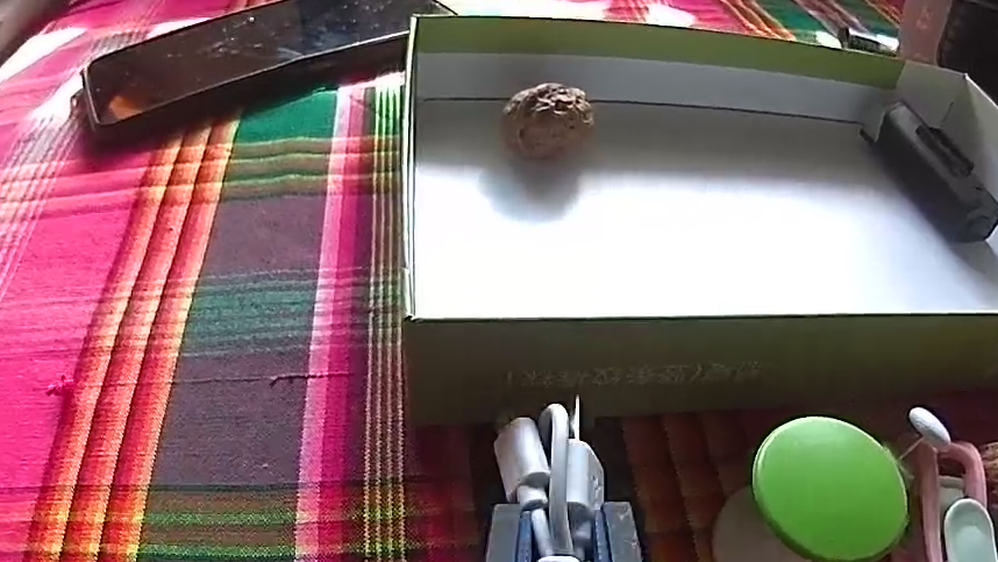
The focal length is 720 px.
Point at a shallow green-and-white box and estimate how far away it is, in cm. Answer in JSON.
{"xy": [790, 354], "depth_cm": 16.0}
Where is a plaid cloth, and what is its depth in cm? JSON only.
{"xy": [34, 426], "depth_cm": 14.7}
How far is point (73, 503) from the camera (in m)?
0.137
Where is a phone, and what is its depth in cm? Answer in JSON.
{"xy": [255, 51], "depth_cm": 25.4}
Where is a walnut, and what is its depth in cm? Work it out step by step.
Pixel: (544, 120)
Endpoints: (503, 122), (592, 122)
Size in pixels = 592 − 503 = 89 px
True size ≈ 2.9 cm
Depth = focal length × true size / size in pixels = 720 × 2.9 / 89 = 23.5 cm
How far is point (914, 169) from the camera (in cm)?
24.7
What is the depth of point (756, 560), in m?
0.141
